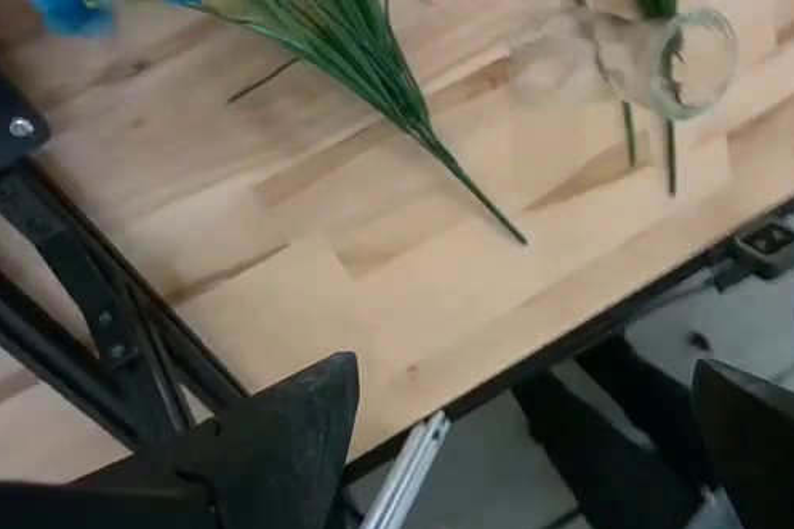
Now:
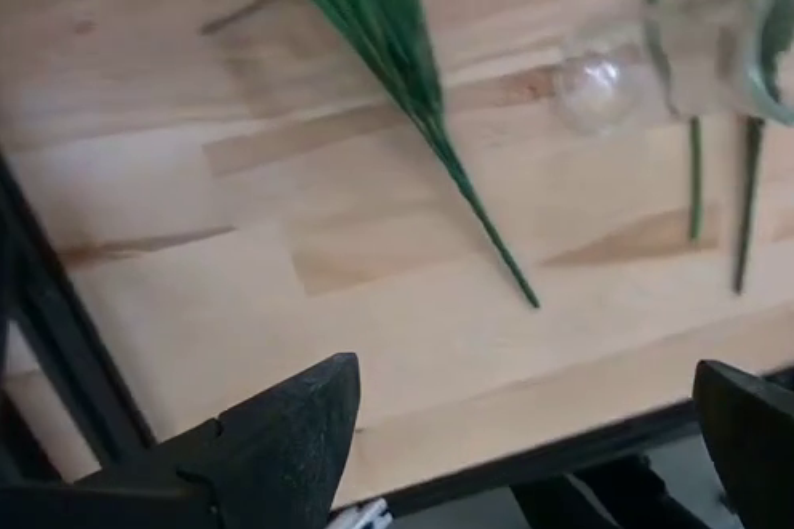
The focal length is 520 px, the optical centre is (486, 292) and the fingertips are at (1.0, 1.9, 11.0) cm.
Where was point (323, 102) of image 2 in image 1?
[334, 132]
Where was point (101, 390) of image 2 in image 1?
[222, 385]
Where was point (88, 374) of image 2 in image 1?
[211, 376]
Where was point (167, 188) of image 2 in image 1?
[231, 227]
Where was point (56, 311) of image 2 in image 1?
[177, 338]
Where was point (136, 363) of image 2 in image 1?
[239, 361]
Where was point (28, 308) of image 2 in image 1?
[157, 341]
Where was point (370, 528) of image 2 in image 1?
[438, 433]
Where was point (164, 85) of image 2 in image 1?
[209, 151]
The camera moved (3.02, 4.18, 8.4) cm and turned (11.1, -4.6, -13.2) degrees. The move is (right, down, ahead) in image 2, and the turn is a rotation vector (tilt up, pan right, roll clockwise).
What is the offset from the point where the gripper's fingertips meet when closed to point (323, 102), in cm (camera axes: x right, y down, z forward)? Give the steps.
Match in image 1: (334, 132)
Lens distortion: small
Corrected for the turn = (334, 132) rotated by (-11.1, 4.6, 13.2) degrees = (410, 215)
Shift in y = 215 - 102 = 113 px
Pixels from centre = 215 - 292 = -77 px
Depth = (focal length · move down - pixels from centre · move ahead) / shift = (520 · 4.18 - (-77) · 8.4) / 113 = (2173.6 - (-646.8)) / 113 = 2820.4 / 113 = 25.0 cm
Right of the camera = (x - centre x) · depth / focal length = (323 - 486) · 25.0 / 520 = -7.8 cm
Down from the camera = (y - centre y) · depth / focal length = (102 - 292) · 25.0 / 520 = -9.1 cm
Offset = (right, down, depth) - fingertips = (-7.8, -9.1, 25.0) - (1.0, 1.9, 11.0) = (-8.8, -11.0, 14.0) cm
Between the fingers? no
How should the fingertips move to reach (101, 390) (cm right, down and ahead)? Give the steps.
Match in image 1: (222, 385)
Lens distortion: small
Corrected for the turn = (222, 385) rotated by (-11.1, 4.6, 13.2) degrees = (237, 427)
Shift in x = 237 - 101 = 136 px
Pixels from centre = 237 - 486 = -249 px
Depth = (focal length · move right - pixels from centre · move ahead) / shift = (520 · 3.02 - (-249) · 8.4) / 136 = (1570.4 - (-2091.6)) / 136 = 3662 / 136 = 26.9 cm
Right of the camera ≈ -20.2 cm
Down from the camera ≈ 5.1 cm
Offset = (right, down, depth) - fingertips = (-20.2, 5.1, 26.9) - (1.0, 1.9, 11.0) = (-21.2, 3.2, 15.9) cm
Between the fingers? no
